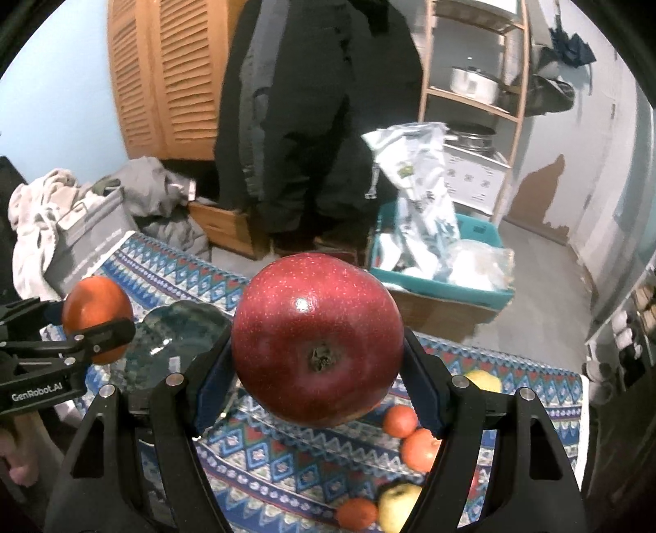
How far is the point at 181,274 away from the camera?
0.466 meters

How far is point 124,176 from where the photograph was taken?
677 millimetres

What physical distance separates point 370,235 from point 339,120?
29.2 cm

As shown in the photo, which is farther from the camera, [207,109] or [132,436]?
[207,109]

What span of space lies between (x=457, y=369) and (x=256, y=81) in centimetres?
67.8

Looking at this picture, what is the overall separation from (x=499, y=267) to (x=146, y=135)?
4.201 feet

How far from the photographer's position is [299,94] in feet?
1.428

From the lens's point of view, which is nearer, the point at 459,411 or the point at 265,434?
the point at 459,411

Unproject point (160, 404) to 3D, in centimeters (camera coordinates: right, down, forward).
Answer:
(-4.5, 4.0, 5.4)

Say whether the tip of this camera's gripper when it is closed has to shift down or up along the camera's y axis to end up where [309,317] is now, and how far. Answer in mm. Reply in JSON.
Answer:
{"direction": "up", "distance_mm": 21}

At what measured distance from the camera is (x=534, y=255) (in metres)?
1.071

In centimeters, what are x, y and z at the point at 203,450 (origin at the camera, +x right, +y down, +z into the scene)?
(-14.8, 24.1, 23.8)

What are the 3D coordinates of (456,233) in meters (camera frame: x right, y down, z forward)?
(0.356, -0.080, 0.577)

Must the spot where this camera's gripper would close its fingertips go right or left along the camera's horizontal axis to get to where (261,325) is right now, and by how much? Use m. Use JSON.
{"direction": "left", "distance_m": 0.019}

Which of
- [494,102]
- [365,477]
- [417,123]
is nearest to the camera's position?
[365,477]

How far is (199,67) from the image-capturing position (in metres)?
0.519

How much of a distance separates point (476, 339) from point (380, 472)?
2.317 feet

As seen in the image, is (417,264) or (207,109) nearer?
(417,264)

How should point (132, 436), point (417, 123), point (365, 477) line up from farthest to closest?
point (417, 123), point (365, 477), point (132, 436)

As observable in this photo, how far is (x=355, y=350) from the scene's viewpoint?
0.241 feet

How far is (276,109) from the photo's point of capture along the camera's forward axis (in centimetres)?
45.8

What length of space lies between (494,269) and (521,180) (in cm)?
117.6

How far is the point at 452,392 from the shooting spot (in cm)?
6.3

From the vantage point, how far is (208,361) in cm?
7.8

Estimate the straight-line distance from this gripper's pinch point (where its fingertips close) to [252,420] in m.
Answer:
0.224

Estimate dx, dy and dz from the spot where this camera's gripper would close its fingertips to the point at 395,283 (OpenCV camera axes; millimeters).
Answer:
(160, 1, 380)

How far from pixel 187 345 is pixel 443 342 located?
412 millimetres
